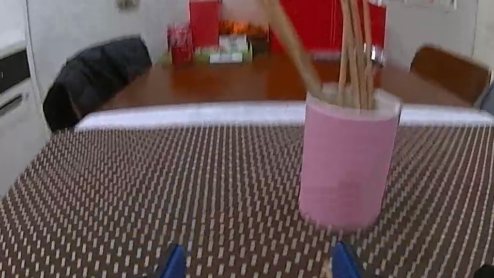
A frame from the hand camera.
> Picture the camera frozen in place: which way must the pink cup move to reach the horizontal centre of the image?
left
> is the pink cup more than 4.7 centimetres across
Yep.
